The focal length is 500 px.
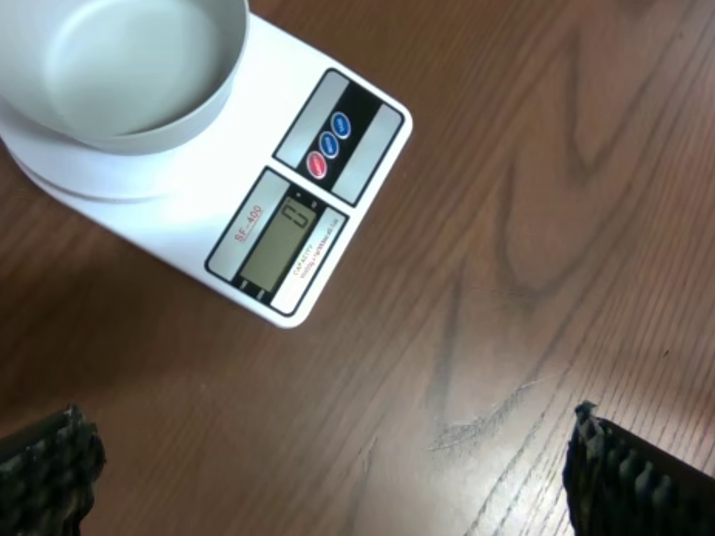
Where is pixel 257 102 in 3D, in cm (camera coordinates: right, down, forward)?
(-5.8, -9.4, 28.4)

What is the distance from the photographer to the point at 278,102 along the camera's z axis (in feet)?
0.944

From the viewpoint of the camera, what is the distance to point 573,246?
32.3 centimetres

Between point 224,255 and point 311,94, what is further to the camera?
point 311,94

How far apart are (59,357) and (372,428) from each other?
0.176 metres

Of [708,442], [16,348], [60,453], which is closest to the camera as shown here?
[60,453]

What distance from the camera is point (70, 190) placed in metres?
0.250

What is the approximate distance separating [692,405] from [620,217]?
125 millimetres

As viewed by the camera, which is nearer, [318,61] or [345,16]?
[318,61]

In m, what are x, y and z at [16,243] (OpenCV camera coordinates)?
(-0.192, -0.014, 0.273)

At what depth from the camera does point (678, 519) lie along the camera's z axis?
0.072 metres

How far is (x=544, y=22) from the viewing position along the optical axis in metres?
0.354

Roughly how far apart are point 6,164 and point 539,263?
1.062ft

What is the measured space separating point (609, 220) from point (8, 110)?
355mm

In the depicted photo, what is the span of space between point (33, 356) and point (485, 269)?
0.262 m

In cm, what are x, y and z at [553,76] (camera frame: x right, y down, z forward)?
(13.3, -13.1, 34.6)

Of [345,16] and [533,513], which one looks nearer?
[533,513]

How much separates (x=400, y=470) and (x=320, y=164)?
0.585ft

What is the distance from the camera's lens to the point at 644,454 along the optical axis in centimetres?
8.0

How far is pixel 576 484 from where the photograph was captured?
9.9 centimetres

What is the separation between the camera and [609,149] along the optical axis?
34.1 cm

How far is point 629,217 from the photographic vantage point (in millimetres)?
333

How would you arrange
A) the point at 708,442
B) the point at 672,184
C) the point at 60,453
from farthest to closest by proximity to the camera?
1. the point at 672,184
2. the point at 708,442
3. the point at 60,453
